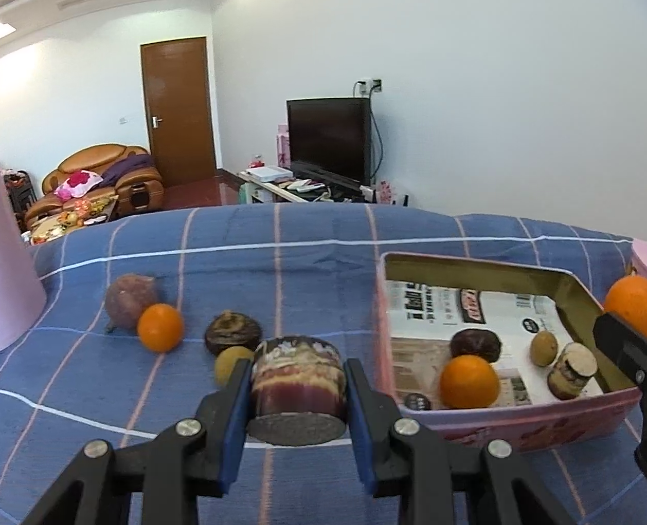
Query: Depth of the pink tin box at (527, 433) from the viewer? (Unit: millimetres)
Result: Around 126 mm.
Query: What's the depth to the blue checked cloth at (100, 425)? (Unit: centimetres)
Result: Around 14.6 cm.
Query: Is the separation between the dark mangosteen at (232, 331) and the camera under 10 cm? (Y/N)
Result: N.
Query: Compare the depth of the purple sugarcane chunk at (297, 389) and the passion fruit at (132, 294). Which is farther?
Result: The passion fruit.
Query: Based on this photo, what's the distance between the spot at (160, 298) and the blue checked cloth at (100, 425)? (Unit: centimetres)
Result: Around 13.7 cm.
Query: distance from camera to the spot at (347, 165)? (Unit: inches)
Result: Around 63.6 in.
